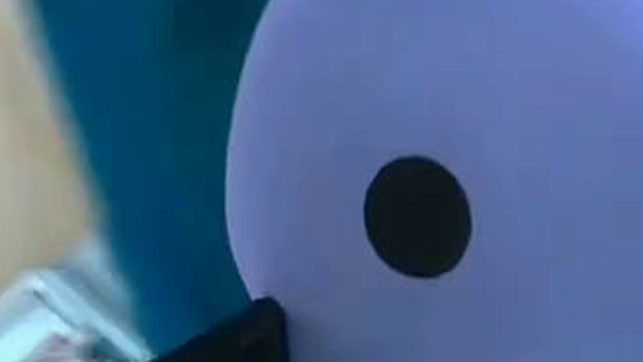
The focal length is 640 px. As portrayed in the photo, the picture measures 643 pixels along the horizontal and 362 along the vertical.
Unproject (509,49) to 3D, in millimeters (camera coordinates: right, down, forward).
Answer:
(24, -17, 78)

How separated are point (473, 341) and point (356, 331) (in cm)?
1.8

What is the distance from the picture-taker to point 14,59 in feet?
0.740

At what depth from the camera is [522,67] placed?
77mm

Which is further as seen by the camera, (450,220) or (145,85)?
(145,85)

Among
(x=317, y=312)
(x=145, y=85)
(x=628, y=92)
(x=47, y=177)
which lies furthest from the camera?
(x=47, y=177)

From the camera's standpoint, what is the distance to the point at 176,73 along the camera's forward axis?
221mm

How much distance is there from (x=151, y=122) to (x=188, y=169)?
2.6 centimetres

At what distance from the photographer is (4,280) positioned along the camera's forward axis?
0.752 ft

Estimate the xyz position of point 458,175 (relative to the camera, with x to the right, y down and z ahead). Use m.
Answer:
(0.018, -0.001, 0.082)

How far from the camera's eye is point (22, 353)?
211 mm

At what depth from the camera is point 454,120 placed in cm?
8.2

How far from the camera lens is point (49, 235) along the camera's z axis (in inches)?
9.00

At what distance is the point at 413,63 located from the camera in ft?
0.279

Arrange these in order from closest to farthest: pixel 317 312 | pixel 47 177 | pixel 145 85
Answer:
pixel 317 312, pixel 145 85, pixel 47 177

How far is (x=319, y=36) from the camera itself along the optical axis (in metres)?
0.092

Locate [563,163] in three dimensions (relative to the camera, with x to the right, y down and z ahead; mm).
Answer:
(30, -2, 75)

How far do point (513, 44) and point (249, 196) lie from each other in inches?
1.80

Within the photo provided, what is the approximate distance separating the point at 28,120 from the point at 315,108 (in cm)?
16.3

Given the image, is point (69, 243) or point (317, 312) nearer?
point (317, 312)

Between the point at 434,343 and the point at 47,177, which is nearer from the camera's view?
the point at 434,343

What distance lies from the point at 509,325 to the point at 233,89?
0.536ft

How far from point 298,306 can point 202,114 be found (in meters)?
0.140
